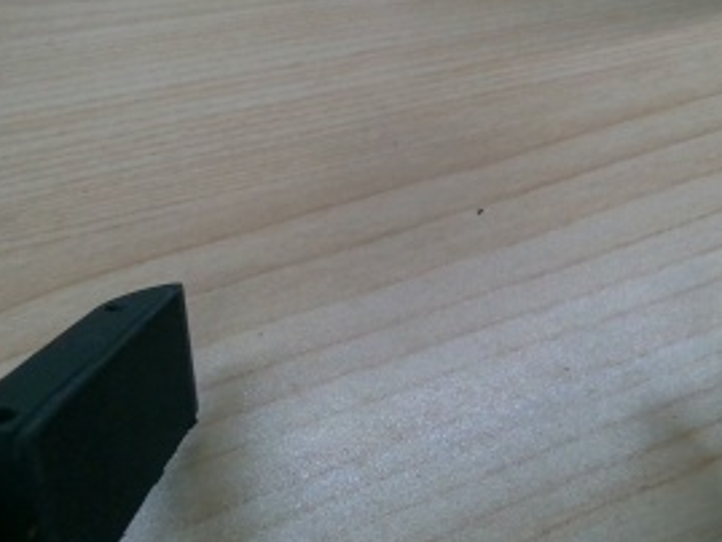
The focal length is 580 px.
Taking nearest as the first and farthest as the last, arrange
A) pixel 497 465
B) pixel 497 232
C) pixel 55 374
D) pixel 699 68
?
pixel 55 374, pixel 497 465, pixel 497 232, pixel 699 68

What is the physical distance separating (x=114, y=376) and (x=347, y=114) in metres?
0.091

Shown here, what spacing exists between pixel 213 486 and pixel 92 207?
0.068 m

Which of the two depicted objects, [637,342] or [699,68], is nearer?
[637,342]

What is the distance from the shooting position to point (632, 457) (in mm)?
100

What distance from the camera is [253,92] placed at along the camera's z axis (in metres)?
0.147

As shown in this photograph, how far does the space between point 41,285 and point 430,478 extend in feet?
0.284

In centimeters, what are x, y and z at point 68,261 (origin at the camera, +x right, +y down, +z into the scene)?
(-6.0, -0.2, 12.5)

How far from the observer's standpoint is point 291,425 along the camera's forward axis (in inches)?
4.18

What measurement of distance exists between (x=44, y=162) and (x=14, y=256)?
0.025 m

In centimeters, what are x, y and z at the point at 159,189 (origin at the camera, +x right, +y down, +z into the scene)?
(-4.5, -1.8, 13.3)

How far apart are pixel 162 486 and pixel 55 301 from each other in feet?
0.148

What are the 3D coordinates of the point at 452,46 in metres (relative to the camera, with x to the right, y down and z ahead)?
(0.024, -0.059, 0.152)

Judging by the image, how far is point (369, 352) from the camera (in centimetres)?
11.2

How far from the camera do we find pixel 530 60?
14.9cm

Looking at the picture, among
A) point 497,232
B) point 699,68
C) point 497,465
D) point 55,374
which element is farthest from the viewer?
point 699,68

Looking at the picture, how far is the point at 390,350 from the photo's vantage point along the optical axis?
0.112m

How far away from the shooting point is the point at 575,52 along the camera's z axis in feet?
0.492

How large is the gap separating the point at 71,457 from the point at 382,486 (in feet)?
0.174

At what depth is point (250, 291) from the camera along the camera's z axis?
0.120 metres

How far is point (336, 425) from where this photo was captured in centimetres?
10.6

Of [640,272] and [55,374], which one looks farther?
[640,272]
